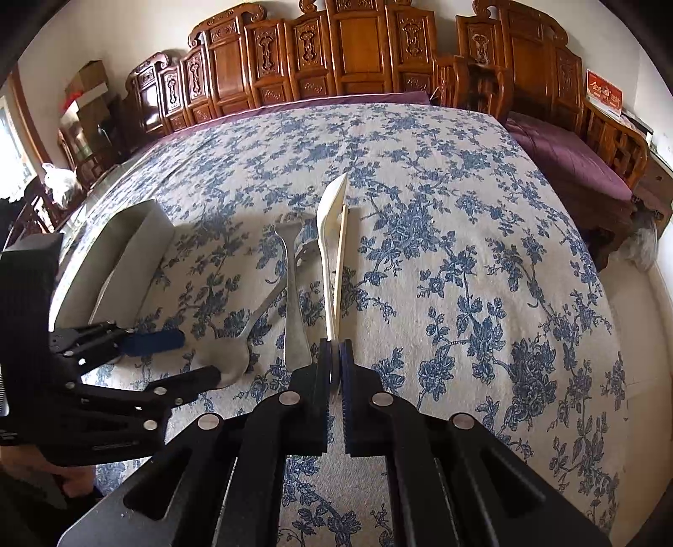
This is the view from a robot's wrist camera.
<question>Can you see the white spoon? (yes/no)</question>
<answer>yes</answer>
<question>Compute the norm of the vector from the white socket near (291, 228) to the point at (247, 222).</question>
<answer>not in the image</answer>
